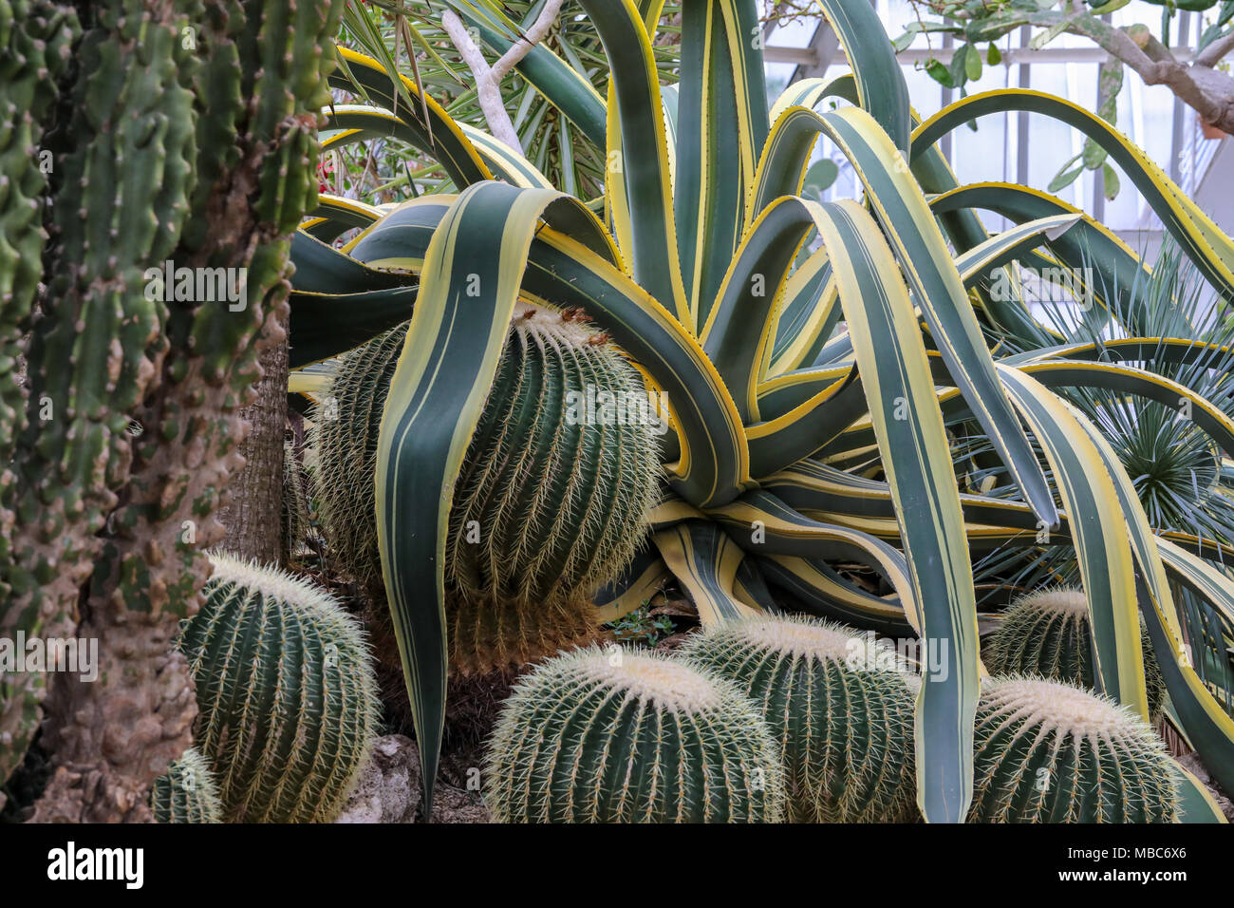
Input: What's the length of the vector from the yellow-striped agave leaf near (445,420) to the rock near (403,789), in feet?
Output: 2
